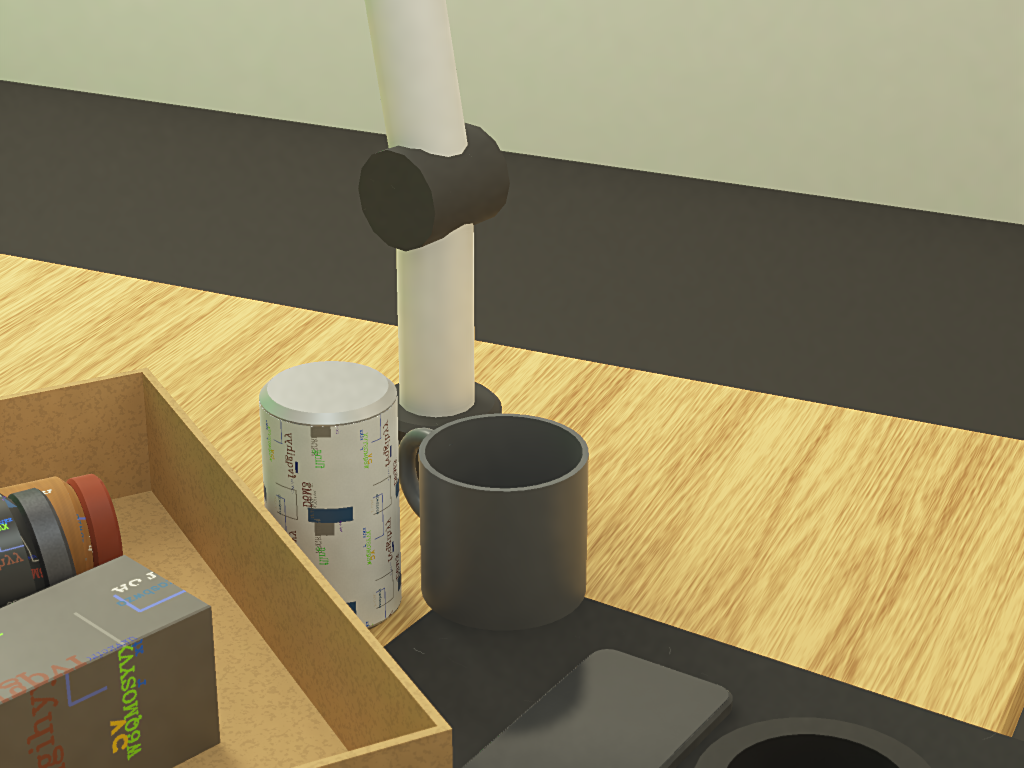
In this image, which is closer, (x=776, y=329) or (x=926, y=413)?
(x=926, y=413)

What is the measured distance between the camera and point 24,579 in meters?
0.965

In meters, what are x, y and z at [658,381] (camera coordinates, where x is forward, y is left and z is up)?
(1.333, -0.090, 0.002)

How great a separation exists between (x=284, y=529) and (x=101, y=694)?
15.6 centimetres

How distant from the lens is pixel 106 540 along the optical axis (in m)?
1.068

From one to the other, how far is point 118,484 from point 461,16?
245.2cm

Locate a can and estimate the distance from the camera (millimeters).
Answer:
(337, 477), 1026 millimeters

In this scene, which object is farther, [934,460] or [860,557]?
[934,460]

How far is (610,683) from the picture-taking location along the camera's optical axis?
1.016 m

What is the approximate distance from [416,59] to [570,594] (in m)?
0.288

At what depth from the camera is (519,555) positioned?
1056mm

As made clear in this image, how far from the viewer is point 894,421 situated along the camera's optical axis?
1284 mm

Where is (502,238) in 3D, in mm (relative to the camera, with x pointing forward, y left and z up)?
(3260, 14, 218)

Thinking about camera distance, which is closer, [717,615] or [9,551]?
[9,551]

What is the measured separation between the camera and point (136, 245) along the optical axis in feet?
10.599

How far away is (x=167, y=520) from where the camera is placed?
1167 millimetres

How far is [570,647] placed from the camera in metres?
1.059

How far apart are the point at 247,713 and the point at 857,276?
2.237 meters
